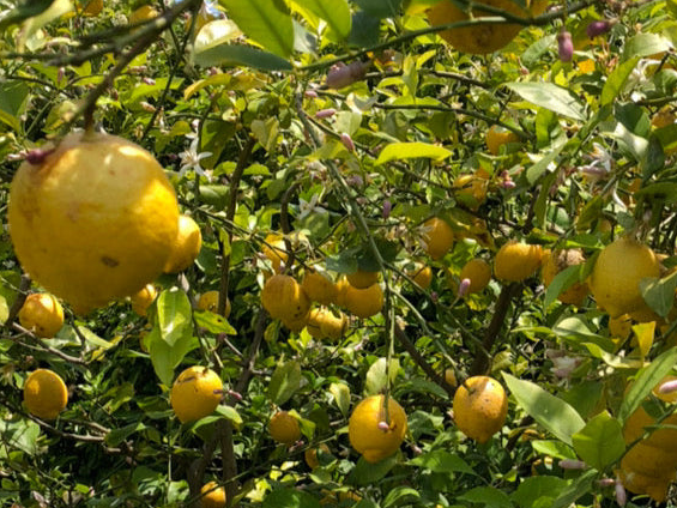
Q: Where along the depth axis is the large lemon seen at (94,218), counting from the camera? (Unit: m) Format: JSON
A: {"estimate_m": 0.574}
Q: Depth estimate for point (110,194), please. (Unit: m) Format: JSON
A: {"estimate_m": 0.578}
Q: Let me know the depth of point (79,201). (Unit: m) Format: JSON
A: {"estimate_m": 0.572}
